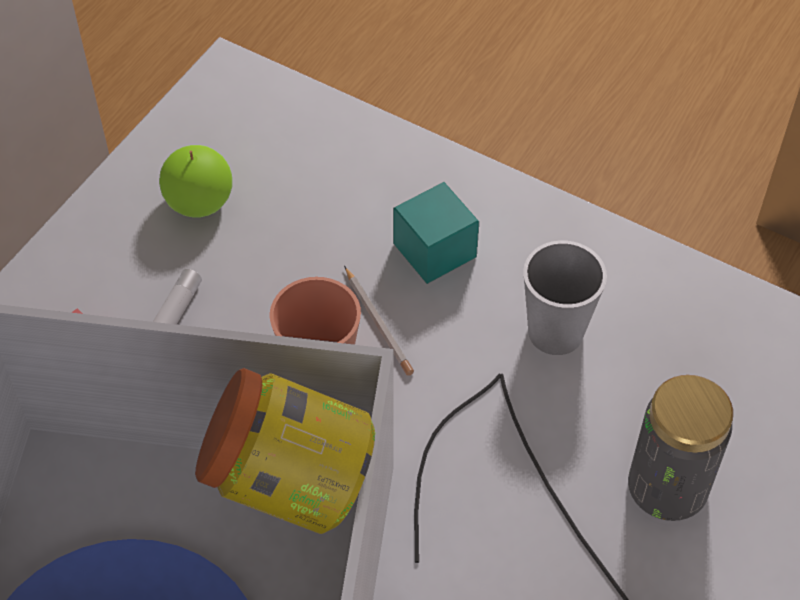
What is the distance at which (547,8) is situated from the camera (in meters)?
2.352

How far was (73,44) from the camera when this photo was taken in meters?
1.596

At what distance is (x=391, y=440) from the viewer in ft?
3.653

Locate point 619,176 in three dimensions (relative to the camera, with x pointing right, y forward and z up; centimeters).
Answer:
(32.0, 215.2, 18.0)

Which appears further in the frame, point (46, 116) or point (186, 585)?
point (46, 116)

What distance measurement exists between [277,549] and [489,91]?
1.253m

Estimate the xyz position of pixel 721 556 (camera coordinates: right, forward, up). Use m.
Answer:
(0.245, 1.126, -0.195)

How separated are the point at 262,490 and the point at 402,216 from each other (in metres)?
0.371

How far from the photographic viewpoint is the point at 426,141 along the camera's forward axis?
1367mm

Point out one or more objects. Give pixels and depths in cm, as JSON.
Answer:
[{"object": "cup", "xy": [561, 284], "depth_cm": 122.9}, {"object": "jar", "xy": [286, 450], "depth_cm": 93.7}]

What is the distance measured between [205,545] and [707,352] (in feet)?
1.451

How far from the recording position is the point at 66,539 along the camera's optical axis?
3.708 ft

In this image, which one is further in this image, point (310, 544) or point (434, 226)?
point (434, 226)

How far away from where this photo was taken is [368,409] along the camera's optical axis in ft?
3.574

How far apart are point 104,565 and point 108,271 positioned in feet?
0.943

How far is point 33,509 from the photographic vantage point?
1.145 m

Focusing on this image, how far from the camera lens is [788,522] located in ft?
3.750

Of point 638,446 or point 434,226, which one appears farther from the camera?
point 434,226
